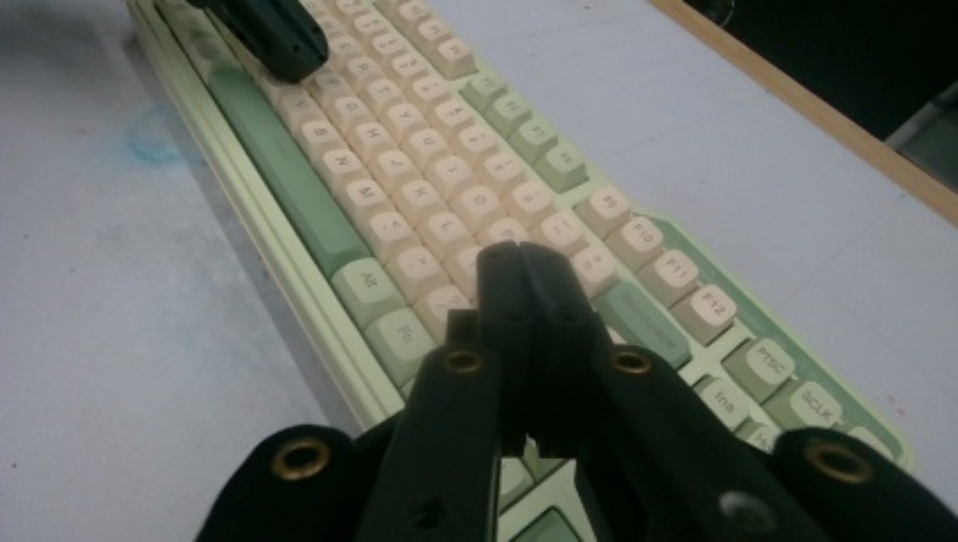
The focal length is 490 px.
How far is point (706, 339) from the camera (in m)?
0.180
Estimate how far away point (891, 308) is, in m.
0.263
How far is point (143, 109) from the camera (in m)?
0.228
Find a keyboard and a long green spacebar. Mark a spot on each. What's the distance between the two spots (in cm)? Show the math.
Keyboard: pixel (389, 163), depth: about 19.9 cm
Long green spacebar: pixel (333, 242), depth: about 17.3 cm
Difference in the image plane: about 3.7 cm
Depth difference = 19.9 - 17.3 = 2.6 cm
Total distance = sqrt(difference in the image plane^2 + depth difference^2) = sqrt(3.7^2 + 2.6^2) = 4.5 cm
